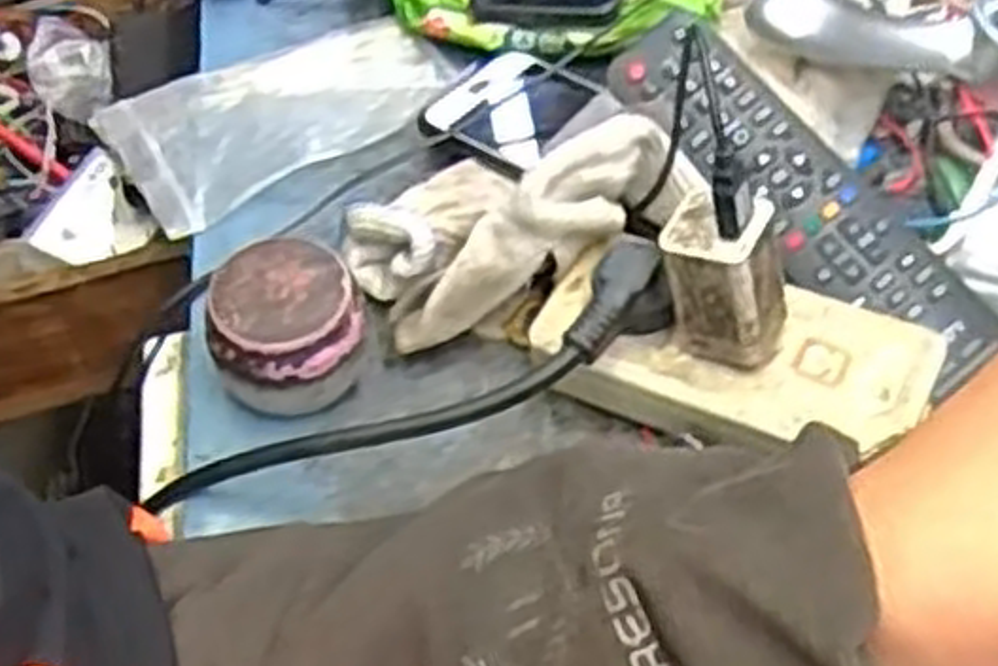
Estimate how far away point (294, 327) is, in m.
0.49
